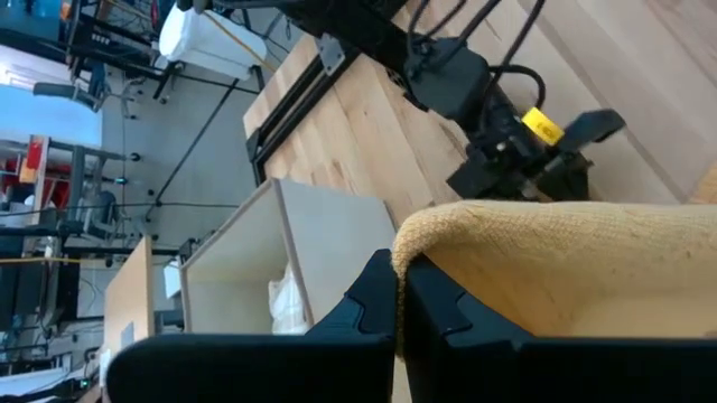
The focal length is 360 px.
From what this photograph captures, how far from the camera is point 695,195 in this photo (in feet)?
1.063

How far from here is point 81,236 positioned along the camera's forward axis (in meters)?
2.624

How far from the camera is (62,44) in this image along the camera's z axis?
320.7cm

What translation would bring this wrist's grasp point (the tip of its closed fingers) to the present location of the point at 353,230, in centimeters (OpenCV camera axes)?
(-2.1, 1.4, 36.9)

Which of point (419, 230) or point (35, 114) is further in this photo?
point (35, 114)

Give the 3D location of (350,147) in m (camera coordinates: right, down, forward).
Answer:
(-0.020, -0.104, 0.653)

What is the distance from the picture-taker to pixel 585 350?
0.035 meters

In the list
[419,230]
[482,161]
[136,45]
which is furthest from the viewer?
[136,45]

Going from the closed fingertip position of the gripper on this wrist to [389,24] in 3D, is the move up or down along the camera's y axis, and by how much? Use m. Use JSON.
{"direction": "up", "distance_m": 0.196}

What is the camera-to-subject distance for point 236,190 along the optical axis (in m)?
2.681

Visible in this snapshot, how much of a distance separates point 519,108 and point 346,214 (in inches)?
10.06

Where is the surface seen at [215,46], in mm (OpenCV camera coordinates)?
(-987, -1074, 2438)

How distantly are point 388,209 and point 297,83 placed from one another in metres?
0.371

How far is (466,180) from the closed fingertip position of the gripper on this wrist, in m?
0.255

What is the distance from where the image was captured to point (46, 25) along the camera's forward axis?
10.381ft

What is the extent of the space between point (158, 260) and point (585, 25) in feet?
11.175

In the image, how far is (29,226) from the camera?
2267mm

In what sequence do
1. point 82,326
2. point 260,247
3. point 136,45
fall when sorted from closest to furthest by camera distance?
point 260,247
point 82,326
point 136,45

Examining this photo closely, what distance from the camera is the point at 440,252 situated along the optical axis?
0.340ft

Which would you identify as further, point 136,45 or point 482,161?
point 136,45

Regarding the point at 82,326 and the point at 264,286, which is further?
the point at 82,326

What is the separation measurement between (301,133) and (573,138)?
1.826 feet

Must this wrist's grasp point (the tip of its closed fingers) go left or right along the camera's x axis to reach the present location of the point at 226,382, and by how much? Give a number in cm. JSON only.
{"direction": "left", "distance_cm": 2.4}

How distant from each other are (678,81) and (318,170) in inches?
20.97

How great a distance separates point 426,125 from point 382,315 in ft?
1.654

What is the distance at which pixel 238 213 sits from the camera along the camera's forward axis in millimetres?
484

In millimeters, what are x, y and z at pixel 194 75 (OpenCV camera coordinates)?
(-1656, -1285, 3572)
